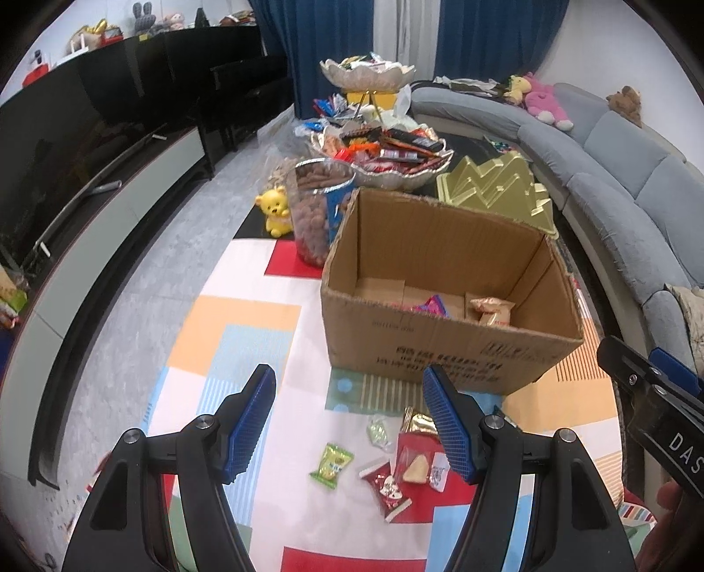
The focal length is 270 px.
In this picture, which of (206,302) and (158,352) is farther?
(158,352)

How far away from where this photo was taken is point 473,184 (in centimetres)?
33.0

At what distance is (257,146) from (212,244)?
1191 mm

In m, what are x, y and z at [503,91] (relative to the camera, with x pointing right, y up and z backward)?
(1.232, 1.651, -1.407)

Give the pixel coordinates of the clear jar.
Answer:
[314, 210]

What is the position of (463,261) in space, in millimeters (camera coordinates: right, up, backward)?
(144, 48, -318)

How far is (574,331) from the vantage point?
0.590 ft

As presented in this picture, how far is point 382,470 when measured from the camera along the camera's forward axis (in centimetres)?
23.3

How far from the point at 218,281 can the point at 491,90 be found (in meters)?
2.255

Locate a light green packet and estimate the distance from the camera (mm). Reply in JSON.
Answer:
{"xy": [332, 459], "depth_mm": 244}

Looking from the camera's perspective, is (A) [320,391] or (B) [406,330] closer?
(B) [406,330]

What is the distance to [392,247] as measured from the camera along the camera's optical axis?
32.9cm

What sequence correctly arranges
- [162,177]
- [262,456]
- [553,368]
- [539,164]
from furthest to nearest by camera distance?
1. [539,164]
2. [162,177]
3. [553,368]
4. [262,456]

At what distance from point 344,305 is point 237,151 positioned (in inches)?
84.17

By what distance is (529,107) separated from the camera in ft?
4.592

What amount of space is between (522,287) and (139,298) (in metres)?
1.275

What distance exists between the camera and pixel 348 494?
0.751 feet

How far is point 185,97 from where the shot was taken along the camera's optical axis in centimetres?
103.9

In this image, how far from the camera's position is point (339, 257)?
0.248m

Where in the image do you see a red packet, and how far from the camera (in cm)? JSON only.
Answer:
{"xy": [392, 484], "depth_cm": 22.0}
